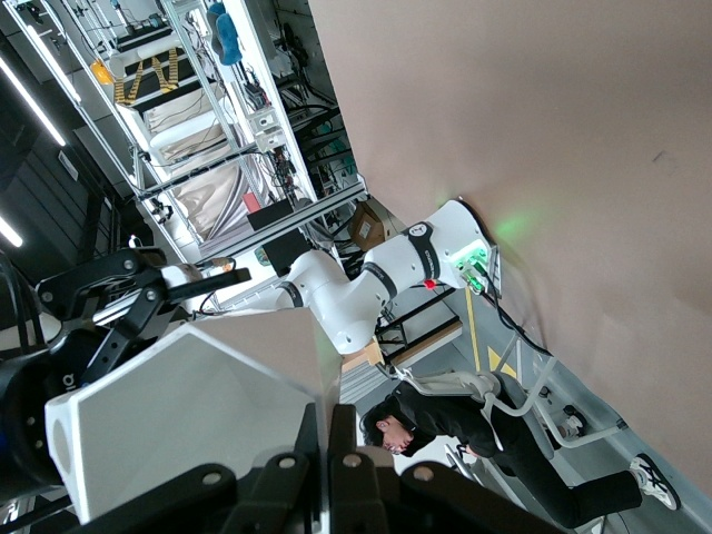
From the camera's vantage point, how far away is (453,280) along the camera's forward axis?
0.947 meters

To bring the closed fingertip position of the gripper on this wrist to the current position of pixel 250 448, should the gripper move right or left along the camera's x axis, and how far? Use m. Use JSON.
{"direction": "left", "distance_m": 0.038}

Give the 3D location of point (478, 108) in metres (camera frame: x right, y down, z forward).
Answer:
(0.207, -0.276, 0.739)

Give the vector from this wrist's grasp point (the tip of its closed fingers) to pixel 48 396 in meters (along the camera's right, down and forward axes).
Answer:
(-0.167, 0.014, 0.081)

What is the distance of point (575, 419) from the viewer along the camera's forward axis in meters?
2.492

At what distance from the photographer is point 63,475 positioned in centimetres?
15.2

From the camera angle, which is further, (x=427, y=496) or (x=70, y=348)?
(x=70, y=348)

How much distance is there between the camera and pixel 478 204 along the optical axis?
2.947ft

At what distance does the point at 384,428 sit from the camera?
2245 mm

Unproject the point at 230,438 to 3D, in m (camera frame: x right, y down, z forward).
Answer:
(-0.058, 0.077, 0.194)

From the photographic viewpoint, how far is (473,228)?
906 millimetres

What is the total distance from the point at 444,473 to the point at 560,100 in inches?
23.03

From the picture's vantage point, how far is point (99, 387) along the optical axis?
0.151m

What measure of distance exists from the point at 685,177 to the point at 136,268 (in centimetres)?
53.0

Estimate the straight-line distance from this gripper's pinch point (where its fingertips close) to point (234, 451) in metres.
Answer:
0.058

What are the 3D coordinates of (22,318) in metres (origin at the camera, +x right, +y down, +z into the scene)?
(-0.197, 0.029, 0.250)

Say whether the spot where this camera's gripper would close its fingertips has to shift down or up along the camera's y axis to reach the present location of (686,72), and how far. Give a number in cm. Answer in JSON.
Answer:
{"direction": "up", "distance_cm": 24.7}

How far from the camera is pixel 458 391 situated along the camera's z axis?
217.9 centimetres

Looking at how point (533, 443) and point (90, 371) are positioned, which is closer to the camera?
point (90, 371)

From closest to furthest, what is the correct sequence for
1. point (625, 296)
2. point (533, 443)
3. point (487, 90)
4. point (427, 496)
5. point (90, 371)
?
point (427, 496) < point (90, 371) < point (625, 296) < point (487, 90) < point (533, 443)

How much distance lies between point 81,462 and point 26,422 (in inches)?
5.15

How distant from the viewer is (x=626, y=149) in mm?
506

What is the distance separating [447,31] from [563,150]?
0.294m

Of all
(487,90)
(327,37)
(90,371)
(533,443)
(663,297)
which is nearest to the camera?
(90,371)

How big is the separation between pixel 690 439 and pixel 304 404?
69.9 centimetres

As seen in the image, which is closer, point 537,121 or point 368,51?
point 537,121

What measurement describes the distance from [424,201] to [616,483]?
2.005 meters
